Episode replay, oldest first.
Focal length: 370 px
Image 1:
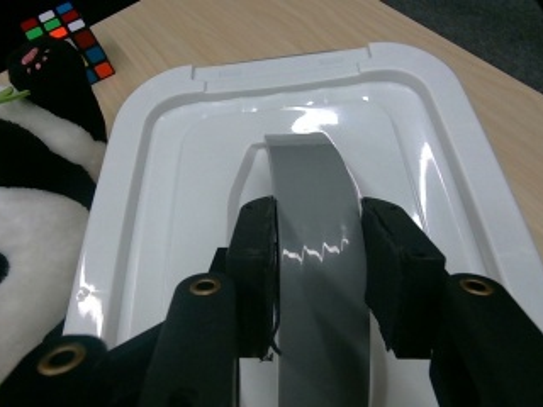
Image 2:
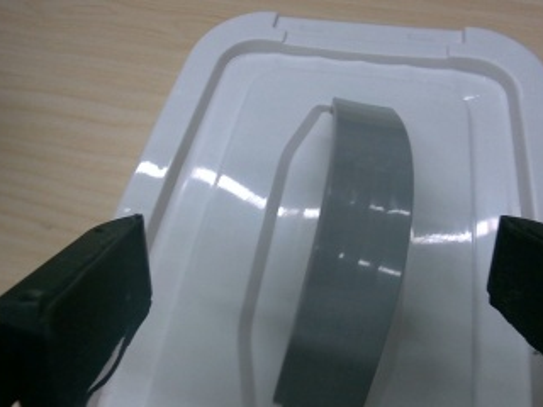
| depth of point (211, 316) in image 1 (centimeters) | 6.3 |
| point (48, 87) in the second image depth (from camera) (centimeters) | 20.5 |
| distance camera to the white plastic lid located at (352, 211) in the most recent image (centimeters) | 10.1 |
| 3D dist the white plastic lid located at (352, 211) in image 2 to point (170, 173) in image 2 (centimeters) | 9.1 |
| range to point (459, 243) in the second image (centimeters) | 14.1 |
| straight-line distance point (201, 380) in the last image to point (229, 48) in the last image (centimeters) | 15.3 |
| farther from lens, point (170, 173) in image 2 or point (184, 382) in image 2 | point (170, 173) in image 2 |
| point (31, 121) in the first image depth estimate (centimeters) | 24.7 |
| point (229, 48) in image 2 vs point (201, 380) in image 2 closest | point (201, 380) in image 2 |
